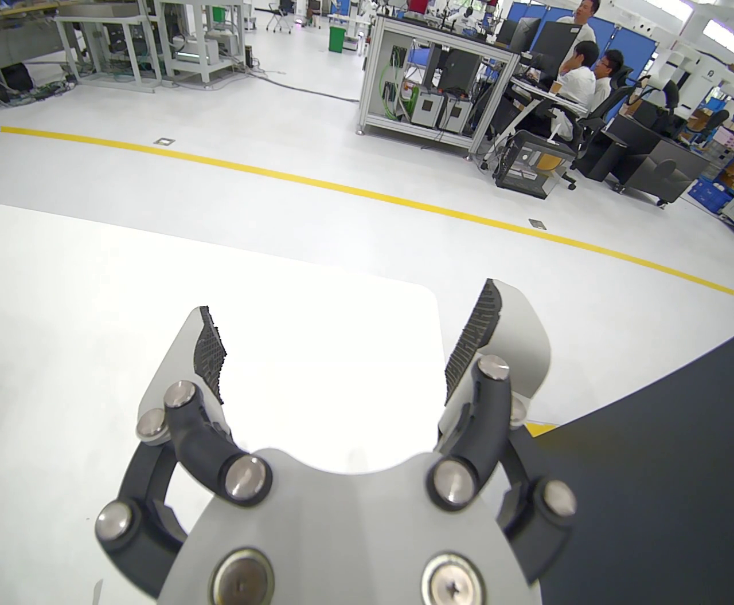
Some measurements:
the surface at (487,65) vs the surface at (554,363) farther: the surface at (487,65)
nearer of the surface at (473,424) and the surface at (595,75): the surface at (473,424)
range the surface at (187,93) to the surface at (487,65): 2.94 m
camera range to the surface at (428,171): 2.31 m
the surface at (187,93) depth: 2.68 m
